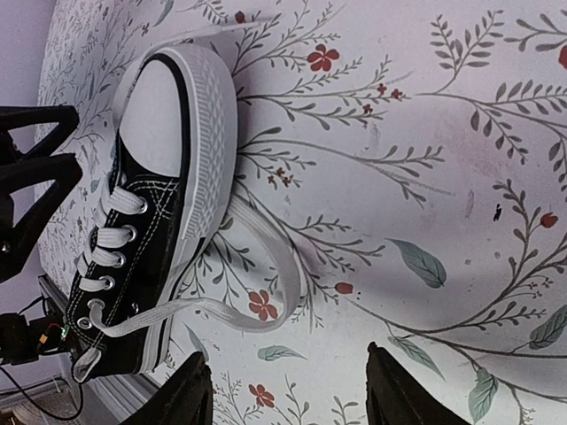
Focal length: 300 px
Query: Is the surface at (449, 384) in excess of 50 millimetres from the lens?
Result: Yes.
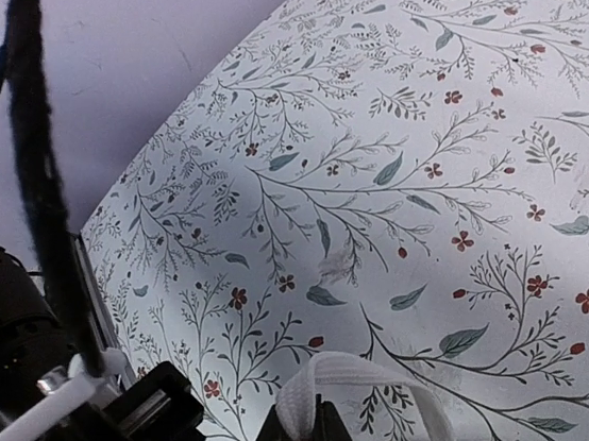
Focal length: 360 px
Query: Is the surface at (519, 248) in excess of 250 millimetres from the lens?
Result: No.
